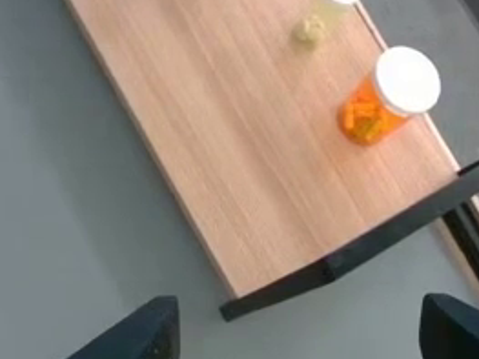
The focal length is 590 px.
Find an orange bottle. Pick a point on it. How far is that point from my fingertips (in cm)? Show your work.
Where the fingertips would meet: pixel (312, 328), depth ≈ 10.9 cm
Orange bottle: pixel (397, 92), depth ≈ 36.2 cm
Ahead = object depth - fingertip depth = 36.2 - 10.9 = 25.3 cm
Right of the fingertips ≈ 7.7 cm
Down from the fingertips ≈ -10.1 cm
Straight-line distance = √(ahead² + right² + down²) = √(25.3² + 7.7² + (-10.1)²) = 28.3 cm
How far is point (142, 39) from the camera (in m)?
0.394
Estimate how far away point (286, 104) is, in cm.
41.2
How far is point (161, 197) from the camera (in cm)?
41.5
